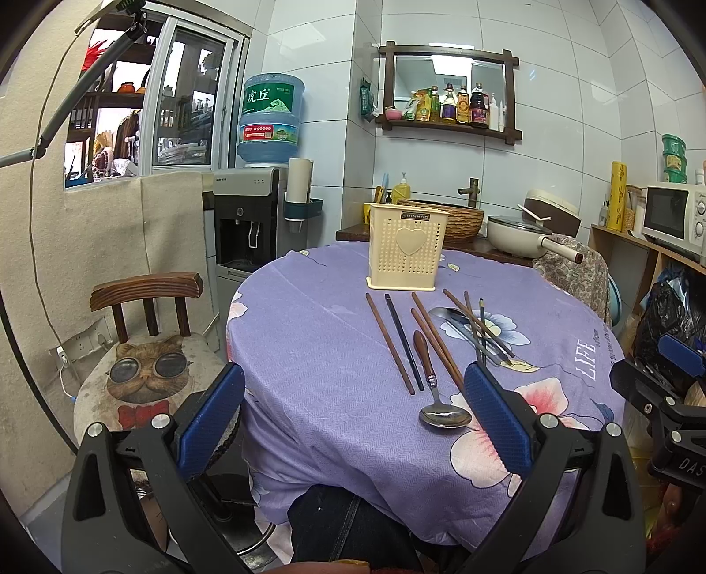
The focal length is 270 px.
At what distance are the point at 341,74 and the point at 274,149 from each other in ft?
1.516

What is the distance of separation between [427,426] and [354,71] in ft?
4.184

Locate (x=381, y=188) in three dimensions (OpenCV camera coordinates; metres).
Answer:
(0.152, -0.508, 1.360)

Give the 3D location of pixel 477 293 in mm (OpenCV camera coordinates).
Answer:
(254, 18, 512)

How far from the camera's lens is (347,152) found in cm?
105.2

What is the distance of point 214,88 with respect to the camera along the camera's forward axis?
2.853ft

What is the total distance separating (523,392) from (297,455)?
0.249 meters

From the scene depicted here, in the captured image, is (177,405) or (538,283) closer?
(177,405)

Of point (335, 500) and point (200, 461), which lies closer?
point (200, 461)

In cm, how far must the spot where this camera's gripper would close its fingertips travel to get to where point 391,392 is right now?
14.4

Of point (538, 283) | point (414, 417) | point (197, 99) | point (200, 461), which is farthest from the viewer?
point (197, 99)

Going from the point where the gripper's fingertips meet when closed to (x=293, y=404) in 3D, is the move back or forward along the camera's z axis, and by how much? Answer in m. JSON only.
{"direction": "forward", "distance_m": 0.098}

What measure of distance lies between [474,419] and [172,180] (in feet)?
3.658

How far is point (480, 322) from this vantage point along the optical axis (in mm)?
386

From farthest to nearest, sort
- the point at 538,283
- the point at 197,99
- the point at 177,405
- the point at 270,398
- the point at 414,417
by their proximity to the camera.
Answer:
1. the point at 197,99
2. the point at 538,283
3. the point at 177,405
4. the point at 270,398
5. the point at 414,417

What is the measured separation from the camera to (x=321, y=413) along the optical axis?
220 mm

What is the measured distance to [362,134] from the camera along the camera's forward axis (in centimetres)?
115.9

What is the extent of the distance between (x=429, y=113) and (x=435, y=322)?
1.191 metres

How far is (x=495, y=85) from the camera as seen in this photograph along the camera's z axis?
3.301ft

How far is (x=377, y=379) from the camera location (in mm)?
269

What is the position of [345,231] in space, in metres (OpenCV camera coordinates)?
(-0.030, -0.224, 1.115)

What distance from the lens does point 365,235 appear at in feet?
3.474

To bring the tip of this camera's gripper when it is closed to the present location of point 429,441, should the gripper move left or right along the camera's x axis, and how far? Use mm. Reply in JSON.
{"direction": "right", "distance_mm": 64}

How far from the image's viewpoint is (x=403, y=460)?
176 mm

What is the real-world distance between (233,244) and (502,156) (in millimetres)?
1377

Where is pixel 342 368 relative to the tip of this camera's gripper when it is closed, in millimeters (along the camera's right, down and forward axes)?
(-11, 55, 155)
